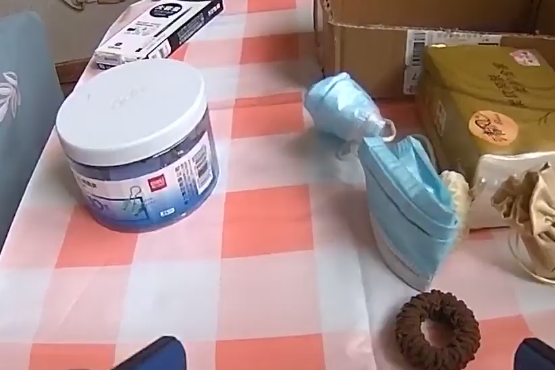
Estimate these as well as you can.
Would a photo of the white-lidded jar at pixel (133, 129) taken from the same distance as one of the brown scrunchie at pixel (437, 306) show it larger? Return JSON. Answer: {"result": "yes"}
Lit by the same flash from equal distance, which of the brown scrunchie at pixel (437, 306) or the white-lidded jar at pixel (133, 129) would block less of the light? Return JSON. Answer: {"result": "the brown scrunchie"}
Which way would you flick the brown scrunchie at pixel (437, 306), left or right from the camera's view, to widen its gap to the white-lidded jar at pixel (133, 129)? Return JSON. Answer: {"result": "right"}
Suppose the picture is shown in a mirror. Does the cardboard box at pixel (512, 14) then appear on the right? Return JSON. Answer: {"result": "no"}
If this photo were printed on thin paper, held up to a light and viewed from the back, on which side would the white-lidded jar at pixel (133, 129) be: left or right? Return JSON. Answer: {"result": "right"}
